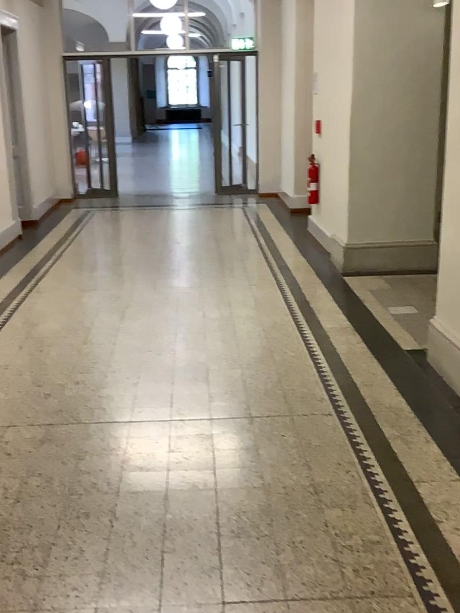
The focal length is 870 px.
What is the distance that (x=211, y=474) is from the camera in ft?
11.9

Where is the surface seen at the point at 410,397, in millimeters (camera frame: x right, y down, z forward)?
(914, 464, 4398)

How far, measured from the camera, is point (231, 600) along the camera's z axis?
2711 millimetres

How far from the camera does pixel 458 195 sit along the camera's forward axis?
453 centimetres

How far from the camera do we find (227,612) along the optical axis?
265cm

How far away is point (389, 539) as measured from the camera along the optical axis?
3064mm

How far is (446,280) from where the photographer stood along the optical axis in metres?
4.74

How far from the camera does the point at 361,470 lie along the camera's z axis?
11.9ft

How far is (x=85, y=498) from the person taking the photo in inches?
135

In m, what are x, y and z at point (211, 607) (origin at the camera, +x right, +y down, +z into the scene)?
(-0.06, 0.94, 2.67)

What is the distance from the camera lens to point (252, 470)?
12.0ft
